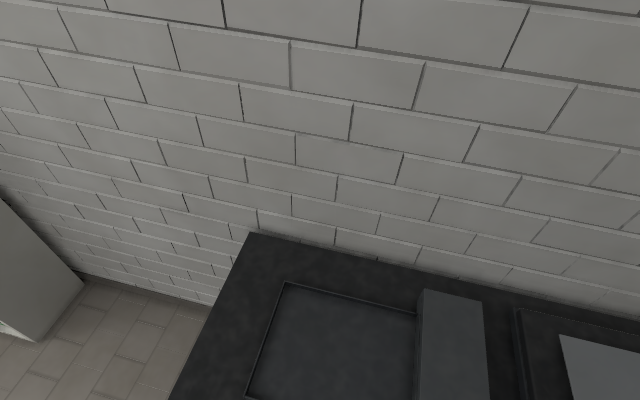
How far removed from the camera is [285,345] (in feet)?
3.339

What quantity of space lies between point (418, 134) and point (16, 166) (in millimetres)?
1633

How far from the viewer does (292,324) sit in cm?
106.2

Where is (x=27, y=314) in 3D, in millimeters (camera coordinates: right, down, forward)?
(-1600, 626, 1843)

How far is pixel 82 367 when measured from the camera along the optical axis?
187.4cm

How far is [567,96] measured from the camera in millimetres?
691

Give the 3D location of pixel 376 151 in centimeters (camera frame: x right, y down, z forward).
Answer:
(15.2, -13.1, 90.9)

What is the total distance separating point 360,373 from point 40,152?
1419 mm

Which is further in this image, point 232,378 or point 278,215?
point 278,215

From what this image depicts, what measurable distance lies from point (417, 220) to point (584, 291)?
2.020 feet

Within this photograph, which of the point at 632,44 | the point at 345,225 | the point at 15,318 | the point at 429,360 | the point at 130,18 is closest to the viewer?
the point at 632,44

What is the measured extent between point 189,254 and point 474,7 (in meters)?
1.487

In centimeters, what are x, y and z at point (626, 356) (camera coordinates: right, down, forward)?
(84.8, 43.3, 93.2)

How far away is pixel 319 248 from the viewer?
126.3 cm

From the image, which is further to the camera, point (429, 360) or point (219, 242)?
point (219, 242)

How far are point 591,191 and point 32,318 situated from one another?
2596mm

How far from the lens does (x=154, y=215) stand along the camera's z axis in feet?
4.713

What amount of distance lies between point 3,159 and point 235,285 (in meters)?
1.160

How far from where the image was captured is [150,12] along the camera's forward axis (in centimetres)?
77.9

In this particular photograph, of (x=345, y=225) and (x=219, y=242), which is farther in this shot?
(x=219, y=242)

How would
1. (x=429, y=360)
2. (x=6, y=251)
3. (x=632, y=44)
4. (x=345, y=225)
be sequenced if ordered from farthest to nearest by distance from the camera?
(x=6, y=251), (x=345, y=225), (x=429, y=360), (x=632, y=44)

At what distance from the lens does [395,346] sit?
1030 mm

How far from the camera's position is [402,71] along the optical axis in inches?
29.00
